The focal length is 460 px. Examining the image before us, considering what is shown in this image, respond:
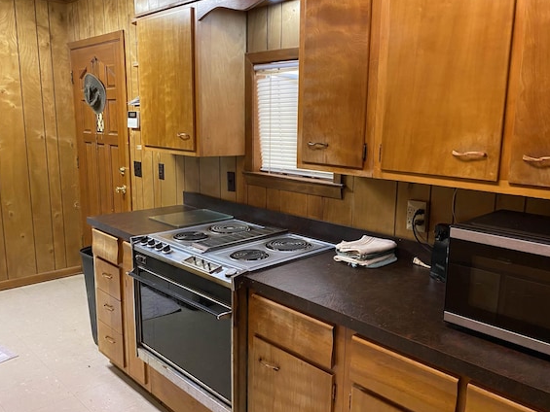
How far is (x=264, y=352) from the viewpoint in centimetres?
169

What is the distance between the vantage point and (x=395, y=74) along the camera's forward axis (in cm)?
150

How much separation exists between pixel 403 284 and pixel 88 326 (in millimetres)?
2618

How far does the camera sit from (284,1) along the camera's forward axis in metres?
2.22

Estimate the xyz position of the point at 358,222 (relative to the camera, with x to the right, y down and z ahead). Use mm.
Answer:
(374, 72, 2038)

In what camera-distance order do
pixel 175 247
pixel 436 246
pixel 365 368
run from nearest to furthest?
1. pixel 365 368
2. pixel 436 246
3. pixel 175 247

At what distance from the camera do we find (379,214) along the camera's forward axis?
1.96 metres

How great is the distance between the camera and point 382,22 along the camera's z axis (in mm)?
1530

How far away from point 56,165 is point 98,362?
206cm

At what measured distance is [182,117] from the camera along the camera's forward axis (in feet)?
7.91

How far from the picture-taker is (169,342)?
212 centimetres

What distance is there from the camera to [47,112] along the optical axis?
13.4ft

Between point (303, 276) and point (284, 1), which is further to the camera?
point (284, 1)

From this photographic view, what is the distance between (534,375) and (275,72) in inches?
71.4

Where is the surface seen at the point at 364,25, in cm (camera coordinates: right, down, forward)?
(31, -63, 158)

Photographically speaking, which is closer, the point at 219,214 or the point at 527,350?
the point at 527,350

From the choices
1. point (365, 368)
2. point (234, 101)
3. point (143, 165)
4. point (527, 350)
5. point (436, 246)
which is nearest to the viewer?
point (527, 350)

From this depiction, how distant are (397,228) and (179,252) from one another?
0.95 meters

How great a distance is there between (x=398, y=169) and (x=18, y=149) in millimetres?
3585

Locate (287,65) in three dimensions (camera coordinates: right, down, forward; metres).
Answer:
(0.06, -0.70, 2.29)

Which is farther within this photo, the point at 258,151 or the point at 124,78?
the point at 124,78

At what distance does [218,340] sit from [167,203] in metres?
1.61

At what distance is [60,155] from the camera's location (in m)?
4.21
